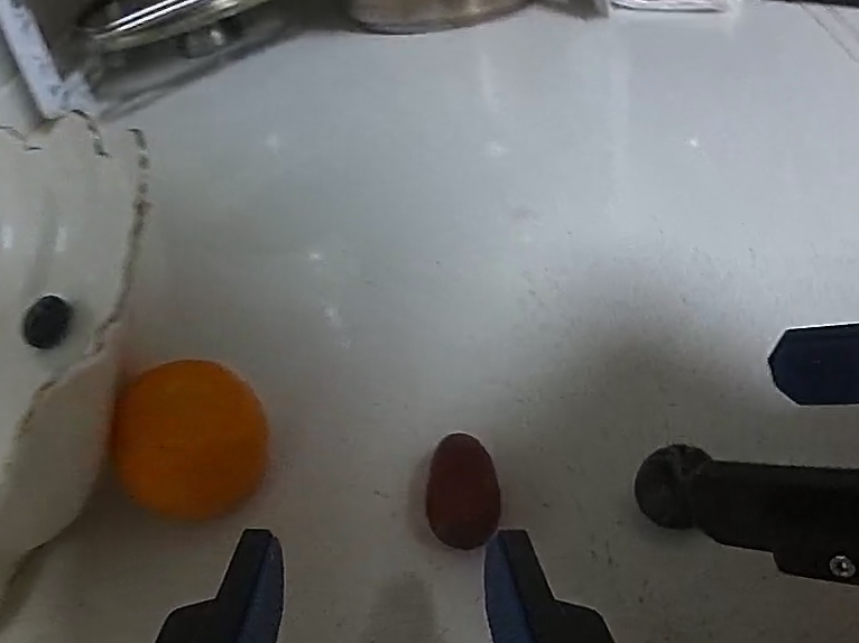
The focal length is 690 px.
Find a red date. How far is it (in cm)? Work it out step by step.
Location: (464, 505)
Edges: (424, 492), (501, 492)
Size in pixels = 501 - 424 = 77 px
Real size ≈ 2.0 cm
Distance from the camera = focal length · real size / size in pixels = 690 · 2.0 / 77 = 17.9 cm
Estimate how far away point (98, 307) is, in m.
0.247
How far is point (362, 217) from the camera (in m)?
0.282
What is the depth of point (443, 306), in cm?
23.5
